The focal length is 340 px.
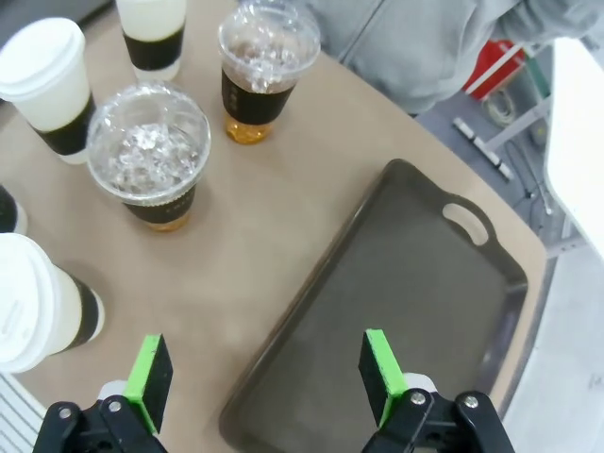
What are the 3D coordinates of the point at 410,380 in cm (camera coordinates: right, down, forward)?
(3.5, 4.7, 10.0)

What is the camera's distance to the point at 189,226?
354 millimetres

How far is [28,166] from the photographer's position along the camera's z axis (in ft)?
1.029

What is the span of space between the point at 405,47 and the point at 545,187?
7.260 ft

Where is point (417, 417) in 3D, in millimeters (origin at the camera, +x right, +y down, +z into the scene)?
(31, 49, 79)

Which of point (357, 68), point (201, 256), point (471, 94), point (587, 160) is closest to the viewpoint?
point (201, 256)

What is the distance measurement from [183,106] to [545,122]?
2.702 metres

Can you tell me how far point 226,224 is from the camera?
366 mm

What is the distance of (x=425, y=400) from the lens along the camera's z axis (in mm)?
85

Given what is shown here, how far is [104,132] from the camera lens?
0.652 feet

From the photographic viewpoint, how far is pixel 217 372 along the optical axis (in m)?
0.323

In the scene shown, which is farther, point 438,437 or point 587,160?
point 587,160

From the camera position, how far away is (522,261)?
479mm

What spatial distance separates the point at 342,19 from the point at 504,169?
185.1 cm

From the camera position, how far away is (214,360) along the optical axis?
0.326 meters

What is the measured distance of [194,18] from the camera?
0.427 metres

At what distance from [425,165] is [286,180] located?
209 mm

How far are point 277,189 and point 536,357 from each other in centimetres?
185.4

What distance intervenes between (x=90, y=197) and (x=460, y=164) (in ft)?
1.676

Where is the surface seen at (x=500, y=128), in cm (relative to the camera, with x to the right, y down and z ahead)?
(136.2, -72.7, 200.4)

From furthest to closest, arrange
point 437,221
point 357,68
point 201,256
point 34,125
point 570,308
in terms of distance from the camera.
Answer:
point 570,308 → point 357,68 → point 437,221 → point 201,256 → point 34,125

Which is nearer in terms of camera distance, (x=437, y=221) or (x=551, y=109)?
(x=437, y=221)

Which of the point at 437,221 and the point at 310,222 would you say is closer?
the point at 310,222
